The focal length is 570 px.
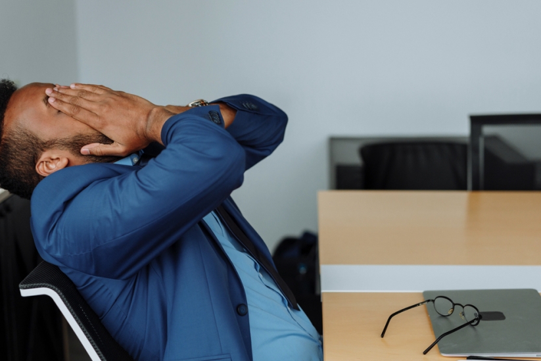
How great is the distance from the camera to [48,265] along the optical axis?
104 centimetres

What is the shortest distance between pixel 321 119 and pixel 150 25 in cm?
107

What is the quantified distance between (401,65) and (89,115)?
7.67 ft

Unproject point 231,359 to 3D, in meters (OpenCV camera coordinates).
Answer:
(-0.07, 0.33, 1.04)

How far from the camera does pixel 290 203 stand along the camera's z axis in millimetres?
3367

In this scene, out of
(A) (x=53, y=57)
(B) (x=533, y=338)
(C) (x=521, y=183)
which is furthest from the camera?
(A) (x=53, y=57)

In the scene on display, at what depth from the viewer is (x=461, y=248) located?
1.59m

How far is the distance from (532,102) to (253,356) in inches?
102

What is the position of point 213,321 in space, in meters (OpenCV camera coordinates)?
(-0.11, 0.26, 1.05)

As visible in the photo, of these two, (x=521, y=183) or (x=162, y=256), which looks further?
(x=521, y=183)

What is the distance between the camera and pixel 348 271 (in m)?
1.44

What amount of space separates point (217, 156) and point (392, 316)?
1.70 feet

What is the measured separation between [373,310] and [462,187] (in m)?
1.77

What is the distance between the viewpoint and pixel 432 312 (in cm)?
118

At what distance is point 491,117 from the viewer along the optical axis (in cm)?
223

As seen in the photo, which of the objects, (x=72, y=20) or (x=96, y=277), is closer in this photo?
(x=96, y=277)

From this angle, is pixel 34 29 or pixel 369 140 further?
pixel 369 140

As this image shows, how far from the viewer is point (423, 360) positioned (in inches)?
39.8

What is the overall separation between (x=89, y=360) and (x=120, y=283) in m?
1.65

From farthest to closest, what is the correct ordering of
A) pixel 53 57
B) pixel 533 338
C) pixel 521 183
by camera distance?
pixel 53 57 → pixel 521 183 → pixel 533 338

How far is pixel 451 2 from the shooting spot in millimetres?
3053

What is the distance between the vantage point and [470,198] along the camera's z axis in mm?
2090

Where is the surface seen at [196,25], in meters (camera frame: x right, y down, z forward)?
(-0.40, -0.84, 3.15)
